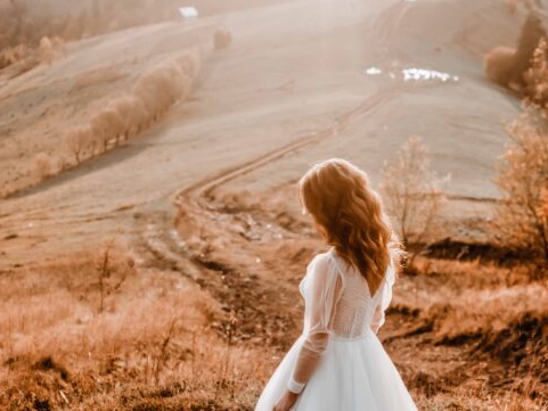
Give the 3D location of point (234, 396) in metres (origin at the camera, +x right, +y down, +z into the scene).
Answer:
(-0.48, 2.37, 7.64)

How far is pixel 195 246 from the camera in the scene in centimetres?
2295

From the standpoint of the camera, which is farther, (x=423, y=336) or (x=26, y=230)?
(x=26, y=230)

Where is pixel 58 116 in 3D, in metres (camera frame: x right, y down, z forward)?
(-21.56, -8.89, 64.69)

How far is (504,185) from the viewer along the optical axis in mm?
21479

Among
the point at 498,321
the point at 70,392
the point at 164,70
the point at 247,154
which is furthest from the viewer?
the point at 164,70

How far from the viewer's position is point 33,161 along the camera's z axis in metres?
51.3

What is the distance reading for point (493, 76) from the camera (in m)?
74.6

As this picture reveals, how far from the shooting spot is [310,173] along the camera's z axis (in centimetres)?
436

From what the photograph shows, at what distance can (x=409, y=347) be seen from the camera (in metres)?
11.5

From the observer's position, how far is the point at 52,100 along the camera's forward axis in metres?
71.4

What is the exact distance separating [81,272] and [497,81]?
215 feet

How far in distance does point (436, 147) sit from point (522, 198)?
21.7 metres

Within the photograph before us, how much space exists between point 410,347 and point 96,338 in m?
5.80

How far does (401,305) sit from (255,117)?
131 ft

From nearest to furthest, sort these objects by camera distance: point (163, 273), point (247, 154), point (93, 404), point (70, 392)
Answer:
point (93, 404) < point (70, 392) < point (163, 273) < point (247, 154)

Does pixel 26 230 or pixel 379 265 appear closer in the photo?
pixel 379 265

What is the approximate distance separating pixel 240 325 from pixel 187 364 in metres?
5.39

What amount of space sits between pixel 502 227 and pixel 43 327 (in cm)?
1597

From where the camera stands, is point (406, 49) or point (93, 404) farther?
point (406, 49)

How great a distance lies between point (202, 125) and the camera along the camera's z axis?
53.3m

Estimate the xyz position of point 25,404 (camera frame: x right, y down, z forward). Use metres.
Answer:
(-3.31, 2.68, 8.47)

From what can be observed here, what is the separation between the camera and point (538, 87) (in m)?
22.0
